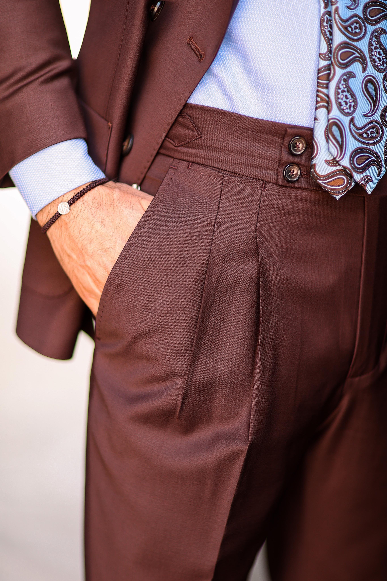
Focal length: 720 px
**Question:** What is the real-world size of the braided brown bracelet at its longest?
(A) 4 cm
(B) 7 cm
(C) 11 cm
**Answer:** B

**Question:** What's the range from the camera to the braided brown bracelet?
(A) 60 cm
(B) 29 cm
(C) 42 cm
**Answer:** A

